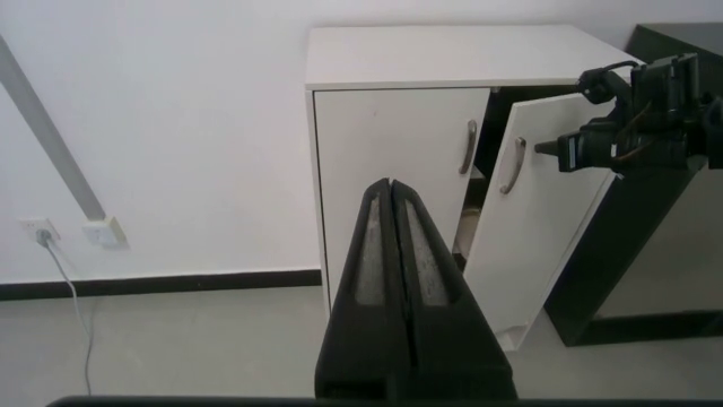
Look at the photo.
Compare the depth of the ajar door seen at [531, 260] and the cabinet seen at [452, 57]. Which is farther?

ajar door

